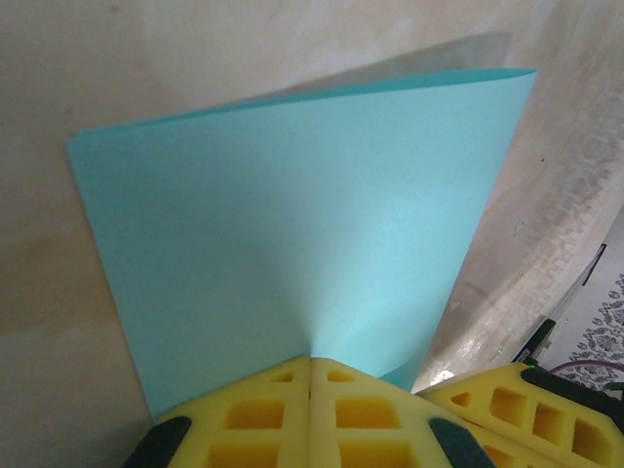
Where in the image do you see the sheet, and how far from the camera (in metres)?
[292,224], 0.065 metres

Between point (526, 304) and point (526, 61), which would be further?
point (526, 304)

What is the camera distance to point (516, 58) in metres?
0.10

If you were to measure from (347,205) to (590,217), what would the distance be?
353mm

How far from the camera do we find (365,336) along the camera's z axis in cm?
10.5

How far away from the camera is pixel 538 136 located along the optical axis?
0.14 meters

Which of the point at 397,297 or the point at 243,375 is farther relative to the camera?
the point at 397,297

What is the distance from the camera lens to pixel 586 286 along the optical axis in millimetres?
627

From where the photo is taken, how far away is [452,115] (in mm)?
77

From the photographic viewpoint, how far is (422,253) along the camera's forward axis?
101mm

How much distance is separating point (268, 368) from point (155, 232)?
1.76 inches

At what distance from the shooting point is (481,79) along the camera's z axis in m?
0.08

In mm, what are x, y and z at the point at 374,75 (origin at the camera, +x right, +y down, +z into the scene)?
(12, -28, 66)

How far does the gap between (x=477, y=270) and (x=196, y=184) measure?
0.14 m

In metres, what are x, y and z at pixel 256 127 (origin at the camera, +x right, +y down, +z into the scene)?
(-0.007, -0.015, 0.051)

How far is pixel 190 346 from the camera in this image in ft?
0.21

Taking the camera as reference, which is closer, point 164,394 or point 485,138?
point 164,394

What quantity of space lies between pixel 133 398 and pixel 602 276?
740 mm
